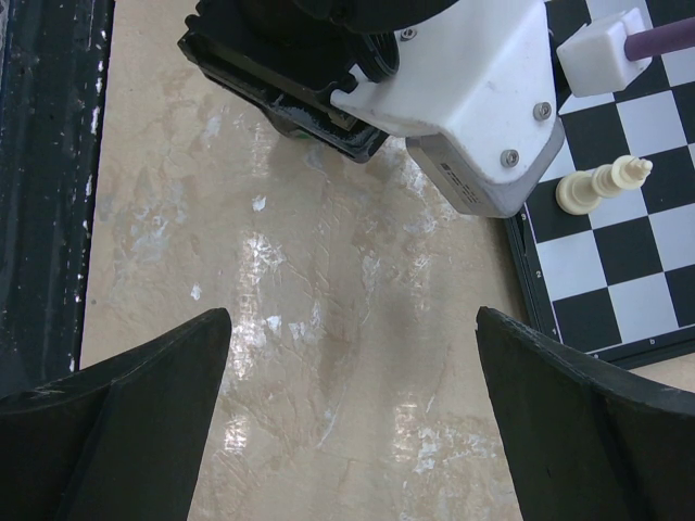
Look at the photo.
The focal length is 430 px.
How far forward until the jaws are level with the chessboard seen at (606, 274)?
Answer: The chessboard seen at (606, 274): 78 mm.
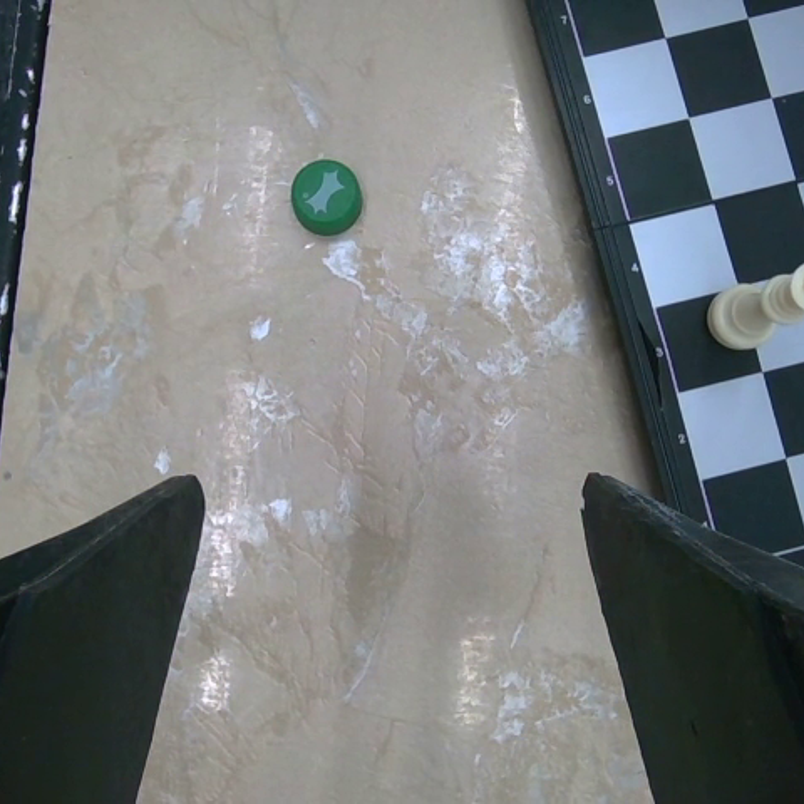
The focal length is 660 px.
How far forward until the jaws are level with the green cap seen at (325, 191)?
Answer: The green cap seen at (325, 191): 164 mm.
